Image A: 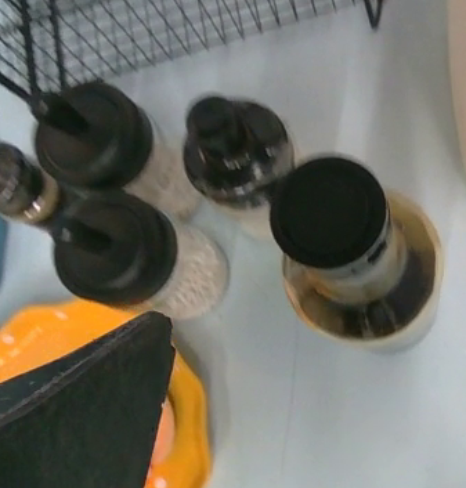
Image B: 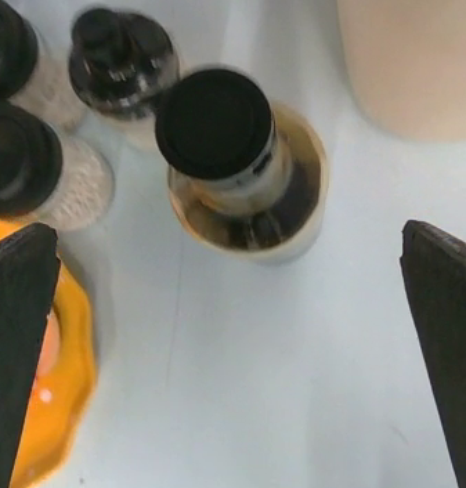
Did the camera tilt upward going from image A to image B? No
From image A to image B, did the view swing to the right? Yes
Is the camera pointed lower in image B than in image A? Yes
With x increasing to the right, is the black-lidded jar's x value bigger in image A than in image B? Yes
